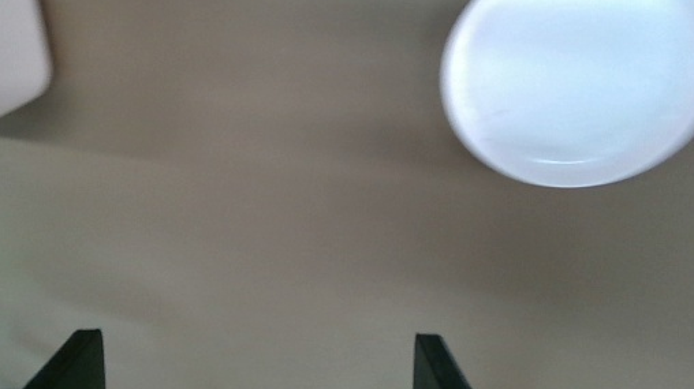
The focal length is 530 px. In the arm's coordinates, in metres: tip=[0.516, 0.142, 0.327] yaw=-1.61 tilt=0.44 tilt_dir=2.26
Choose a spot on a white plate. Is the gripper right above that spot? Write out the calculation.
White plate: at (585, 66)
Going straight down, the gripper lands at: (408, 79)
Gap right in the picture: about 0.133 m
Gap up in the picture: about 0.023 m
Picture right, in the arm's axes = (cos(yaw), sin(yaw)) = (cos(-1.61), sin(-1.61)) = (-0.039, -0.999)
Picture up, in the arm's axes = (-sin(yaw), cos(yaw)) = (0.999, -0.039)
Move = gap right * picture right + gap up * picture up = 0.133 * (-0.039, -0.999) + 0.023 * (0.999, -0.039) = (0.018, -0.134) m
Target = tip + move = (0.516, 0.142) + (0.018, -0.134) = (0.534, 0.008) m
Length of the move = sqrt(0.018^2 + (-0.134)^2) = 0.135 m
Lined up (within 0.02 m)? 0.135 >= 0.02, so no
